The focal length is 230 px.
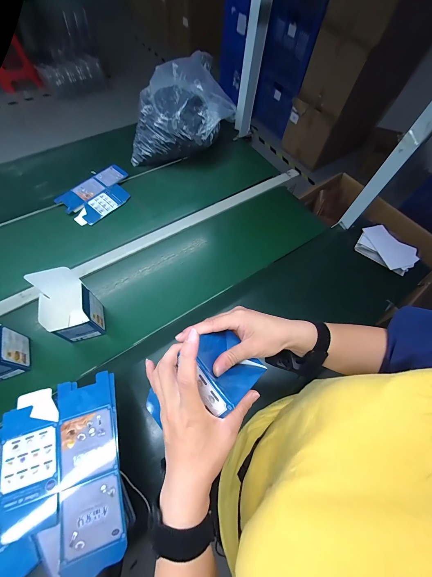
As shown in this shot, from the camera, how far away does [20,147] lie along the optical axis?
6.257 feet

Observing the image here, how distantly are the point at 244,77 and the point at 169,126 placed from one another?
1.052 ft

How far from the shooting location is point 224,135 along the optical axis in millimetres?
861

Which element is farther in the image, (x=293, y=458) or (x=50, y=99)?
(x=50, y=99)

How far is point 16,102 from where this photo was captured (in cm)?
172.3

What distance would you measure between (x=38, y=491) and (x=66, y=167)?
2.713 feet

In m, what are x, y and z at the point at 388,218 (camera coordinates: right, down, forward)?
(0.803, -0.326, 1.079)

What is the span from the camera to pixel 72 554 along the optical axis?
0.30 meters

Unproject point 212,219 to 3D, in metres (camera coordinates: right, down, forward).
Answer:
(-0.012, -0.232, 0.784)

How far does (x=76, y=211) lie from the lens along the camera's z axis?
2.349ft

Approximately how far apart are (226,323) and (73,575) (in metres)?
0.38

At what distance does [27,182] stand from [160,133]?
446 millimetres

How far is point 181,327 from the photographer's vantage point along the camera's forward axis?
0.61 metres

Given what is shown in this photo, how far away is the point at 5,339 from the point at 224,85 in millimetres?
2766

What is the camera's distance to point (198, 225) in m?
0.76

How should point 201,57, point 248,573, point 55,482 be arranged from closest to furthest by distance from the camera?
1. point 248,573
2. point 55,482
3. point 201,57

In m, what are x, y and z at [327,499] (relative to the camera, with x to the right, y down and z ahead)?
(0.082, 0.153, 0.168)

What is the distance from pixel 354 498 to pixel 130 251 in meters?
0.67

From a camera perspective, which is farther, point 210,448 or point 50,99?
point 50,99

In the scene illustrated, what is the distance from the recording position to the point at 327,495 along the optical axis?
17.1cm

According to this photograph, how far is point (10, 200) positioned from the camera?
0.70 meters

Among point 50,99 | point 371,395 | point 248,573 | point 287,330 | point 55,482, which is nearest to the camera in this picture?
point 248,573

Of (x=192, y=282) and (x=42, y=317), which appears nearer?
(x=42, y=317)
